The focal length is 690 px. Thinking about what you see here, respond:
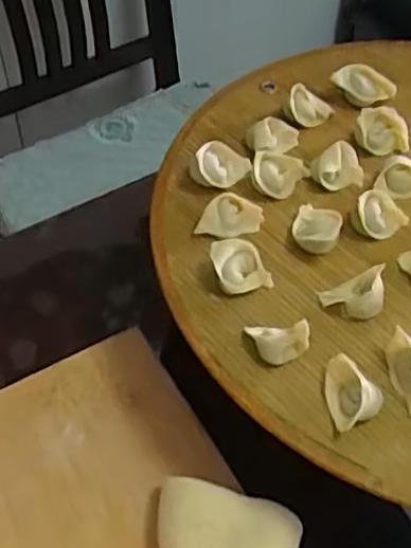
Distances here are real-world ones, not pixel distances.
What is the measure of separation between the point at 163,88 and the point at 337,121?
782 mm

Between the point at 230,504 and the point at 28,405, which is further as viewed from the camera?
the point at 28,405

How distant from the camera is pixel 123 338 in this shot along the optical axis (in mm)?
575

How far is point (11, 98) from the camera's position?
117.5 centimetres

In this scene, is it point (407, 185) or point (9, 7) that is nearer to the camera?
point (407, 185)

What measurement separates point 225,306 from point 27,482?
19.2cm

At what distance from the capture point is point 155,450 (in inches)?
20.61

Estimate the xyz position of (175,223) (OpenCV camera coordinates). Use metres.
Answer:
(-0.022, -0.038, 0.516)

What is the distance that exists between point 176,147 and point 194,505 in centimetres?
28.3

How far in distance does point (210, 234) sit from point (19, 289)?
221 millimetres

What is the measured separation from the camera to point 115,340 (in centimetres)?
57.4

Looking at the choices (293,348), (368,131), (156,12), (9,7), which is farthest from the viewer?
(156,12)

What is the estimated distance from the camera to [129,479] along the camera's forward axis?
20.15 inches

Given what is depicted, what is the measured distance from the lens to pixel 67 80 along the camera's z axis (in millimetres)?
1217

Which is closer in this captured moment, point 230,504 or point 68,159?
point 230,504

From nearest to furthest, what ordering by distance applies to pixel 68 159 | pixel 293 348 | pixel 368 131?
1. pixel 293 348
2. pixel 368 131
3. pixel 68 159

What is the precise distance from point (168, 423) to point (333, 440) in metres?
0.155

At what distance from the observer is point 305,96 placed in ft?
1.927

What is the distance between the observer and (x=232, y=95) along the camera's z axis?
2.030 feet

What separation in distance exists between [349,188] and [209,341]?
0.181 m

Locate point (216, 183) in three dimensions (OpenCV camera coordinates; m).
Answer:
(0.009, -0.072, 0.546)

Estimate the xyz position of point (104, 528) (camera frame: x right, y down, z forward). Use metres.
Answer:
(-0.069, 0.173, 0.492)

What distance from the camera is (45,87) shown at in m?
1.199
